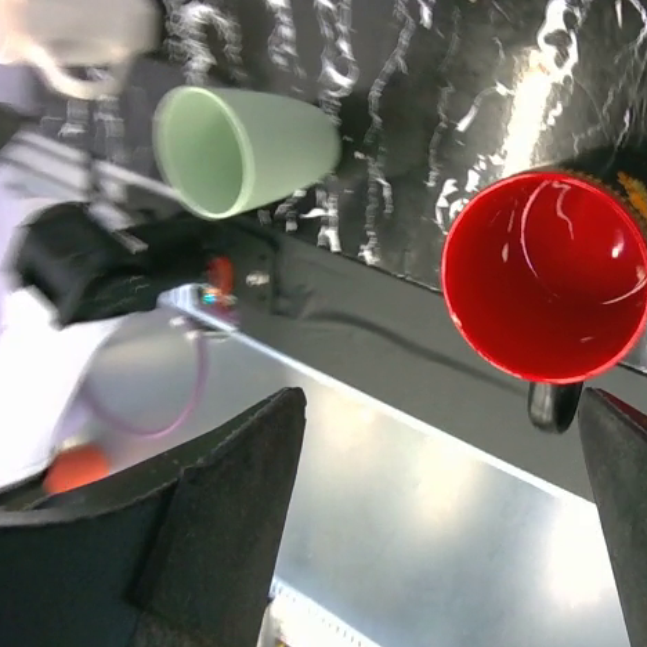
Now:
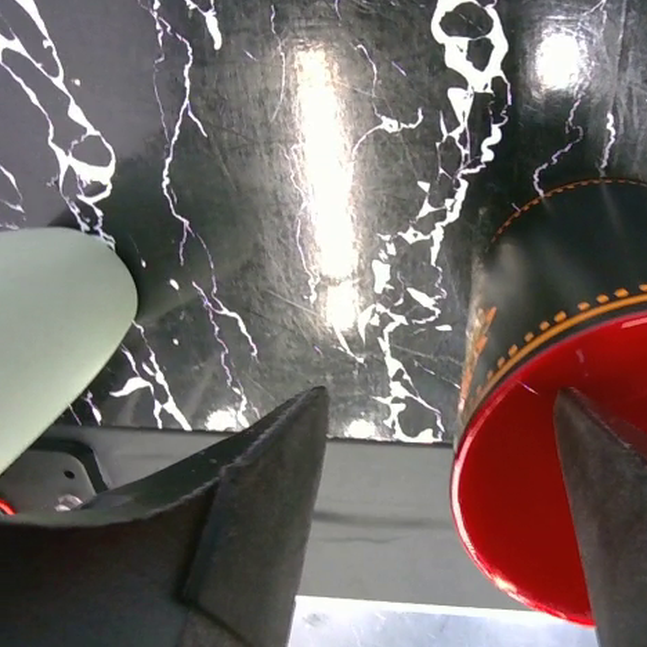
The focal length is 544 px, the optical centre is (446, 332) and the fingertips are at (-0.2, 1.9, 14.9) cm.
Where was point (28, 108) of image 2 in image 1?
[318, 35]
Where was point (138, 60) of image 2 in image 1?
[384, 24]
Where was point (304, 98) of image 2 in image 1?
[462, 64]
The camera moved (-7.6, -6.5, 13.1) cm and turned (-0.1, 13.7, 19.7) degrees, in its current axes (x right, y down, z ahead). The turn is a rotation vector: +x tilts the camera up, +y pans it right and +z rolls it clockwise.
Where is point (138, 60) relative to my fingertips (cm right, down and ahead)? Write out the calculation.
Match in image 1: (384, 24)
Lens distortion: small
With the camera's turn undone = (384, 24) rotated by (0.1, -13.7, -19.7) degrees = (136, 63)
Disparity in y = 63 - 60 = 3 px, too small to triangulate
Depth ~ 19.7 cm
Right of the camera ~ -11.3 cm
Down from the camera ~ -10.0 cm
Offset = (right, down, depth) - fingertips = (-11.3, -10.0, 19.7) - (-0.2, 1.9, 14.9) = (-11.1, -11.9, 4.8) cm
Between the fingers? no
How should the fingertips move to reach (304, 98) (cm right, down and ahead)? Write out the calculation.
Match in image 1: (462, 64)
Lens distortion: small
With the camera's turn undone = (462, 64) rotated by (0.1, -13.7, -19.7) degrees = (236, 85)
Disparity in x = 236 - 304 = -68 px
Pixels from centre = 236 - 446 = -210 px
Depth = (focal length * move right - pixels from centre * move ahead) / disparity = (544 * (-7.6) - (-210) * 13.1) / (-68) = (-4134.4 - (-2751)) / (-68) = -1383.4 / (-68) = 20.3 cm
Right of the camera = (x - centre x) * depth / focal length = (304 - 446) * 20.3 / 544 = -5.3 cm
Down from the camera = (y - centre y) * depth / focal length = (98 - 332) * 20.3 / 544 = -8.7 cm
Offset = (right, down, depth) - fingertips = (-5.3, -8.7, 20.3) - (-0.2, 1.9, 14.9) = (-5.1, -10.6, 5.4) cm
Between the fingers? no
